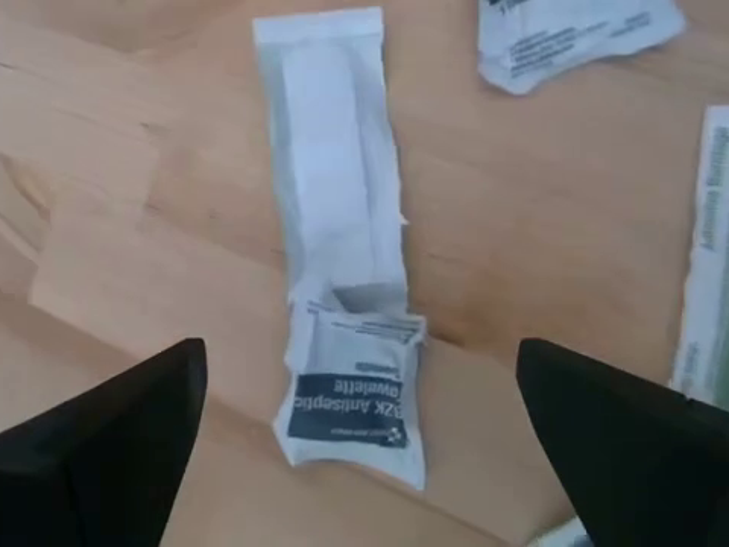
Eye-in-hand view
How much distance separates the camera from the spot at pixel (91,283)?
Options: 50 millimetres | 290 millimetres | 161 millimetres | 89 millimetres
161 millimetres
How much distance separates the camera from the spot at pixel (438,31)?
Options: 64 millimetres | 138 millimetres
138 millimetres
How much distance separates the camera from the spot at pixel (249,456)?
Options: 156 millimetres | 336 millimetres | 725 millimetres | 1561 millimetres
156 millimetres
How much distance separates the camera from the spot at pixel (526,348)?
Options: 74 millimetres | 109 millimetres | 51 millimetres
109 millimetres
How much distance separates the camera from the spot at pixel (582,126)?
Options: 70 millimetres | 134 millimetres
134 millimetres
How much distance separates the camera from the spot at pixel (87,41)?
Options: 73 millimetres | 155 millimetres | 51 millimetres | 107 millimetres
155 millimetres
